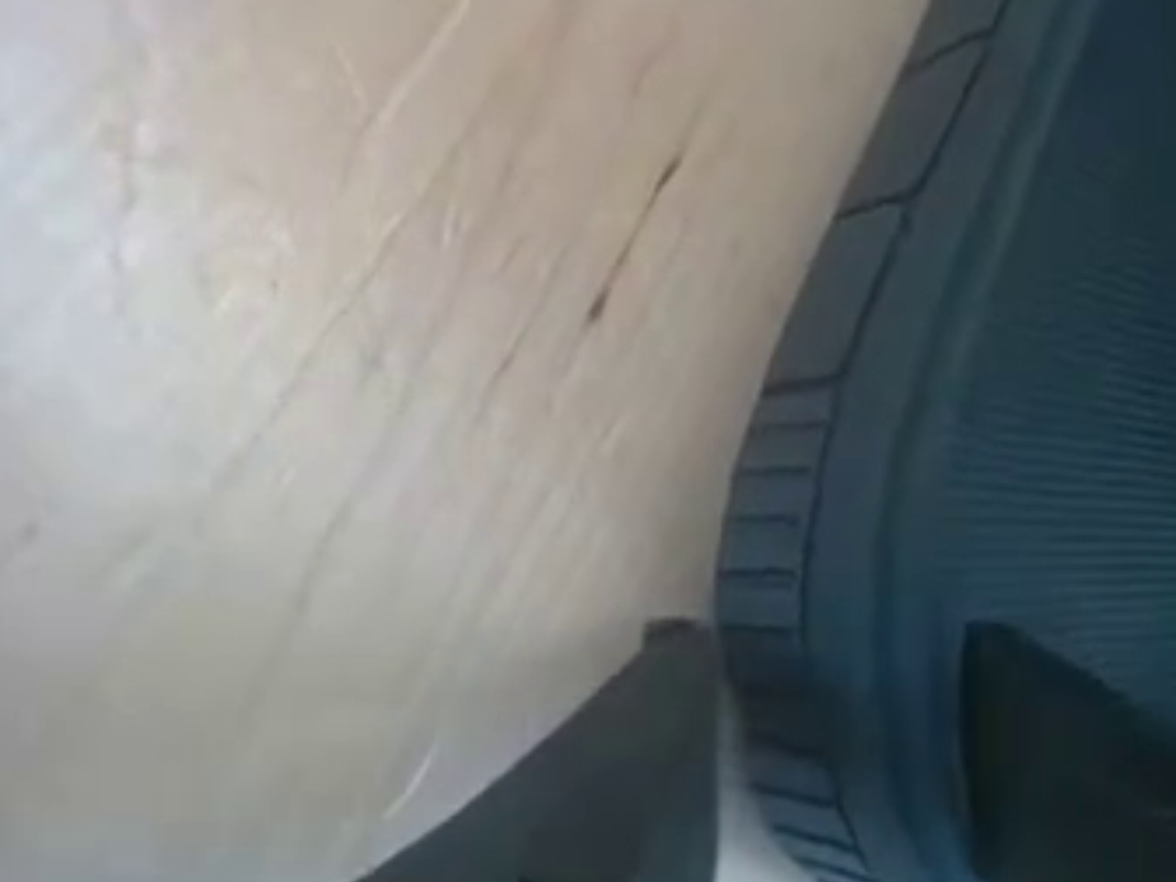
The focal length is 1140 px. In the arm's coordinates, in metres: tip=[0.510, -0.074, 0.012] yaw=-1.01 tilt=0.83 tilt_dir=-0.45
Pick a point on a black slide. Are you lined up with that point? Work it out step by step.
Black slide: pixel (1128, 425)
Where the gripper would land if lowered straight down: (818, 691)
Offset right in the picture ≈ 0.053 m
Offset up in the picture ≈ 0.029 m
Picture right, in the arm's axes = (cos(yaw), sin(yaw)) = (cos(-1.01), sin(-1.01)) = (0.532, -0.847)
Picture up, in the arm's axes = (-sin(yaw), cos(yaw)) = (0.847, 0.532)
Move = offset right × picture right + offset up × picture up = 0.053 × (0.532, -0.847) + 0.029 × (0.847, 0.532) = (0.053, -0.029) m
New position = tip + move = (0.510, -0.074) + (0.053, -0.029) = (0.563, -0.103) m
Length of the move = √(0.053² + (-0.029)²) = 0.060 m
Lined up (within 0.02 m)? 0.060 ≥ 0.02, so no
